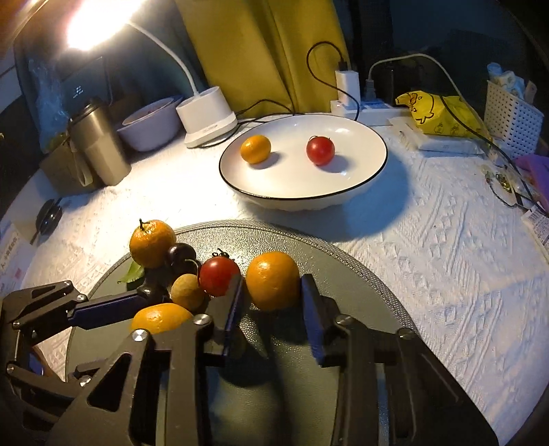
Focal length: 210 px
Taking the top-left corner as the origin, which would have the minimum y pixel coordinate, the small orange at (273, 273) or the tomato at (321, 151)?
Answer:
the tomato
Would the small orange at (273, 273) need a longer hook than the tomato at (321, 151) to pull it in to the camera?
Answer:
no
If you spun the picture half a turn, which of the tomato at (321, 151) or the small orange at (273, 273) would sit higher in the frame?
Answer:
the small orange
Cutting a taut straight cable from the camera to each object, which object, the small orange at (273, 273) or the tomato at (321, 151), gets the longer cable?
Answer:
the tomato
